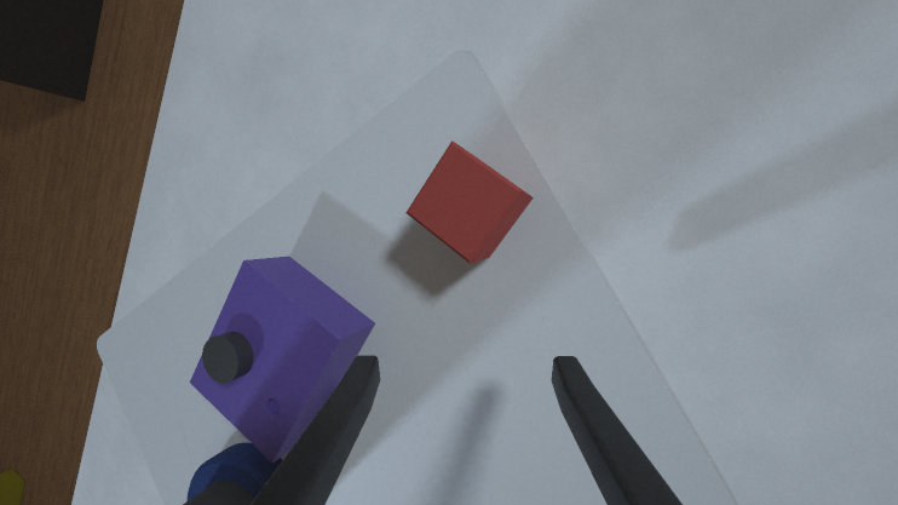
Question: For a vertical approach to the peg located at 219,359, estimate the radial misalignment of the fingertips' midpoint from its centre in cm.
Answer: 14.4 cm.

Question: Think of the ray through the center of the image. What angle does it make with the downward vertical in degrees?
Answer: 20°.

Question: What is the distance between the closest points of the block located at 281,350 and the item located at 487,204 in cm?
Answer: 7.4 cm.

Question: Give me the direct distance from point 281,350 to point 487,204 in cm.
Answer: 13.7 cm.

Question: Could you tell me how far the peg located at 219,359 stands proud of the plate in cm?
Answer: 1.0 cm.

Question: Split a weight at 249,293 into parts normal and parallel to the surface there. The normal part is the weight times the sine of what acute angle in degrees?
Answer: 90°.

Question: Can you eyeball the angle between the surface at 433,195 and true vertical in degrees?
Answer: 90°.

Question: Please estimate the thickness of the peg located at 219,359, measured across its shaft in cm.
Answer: 2.6 cm.

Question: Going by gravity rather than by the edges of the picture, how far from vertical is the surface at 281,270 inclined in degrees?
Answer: 0°.

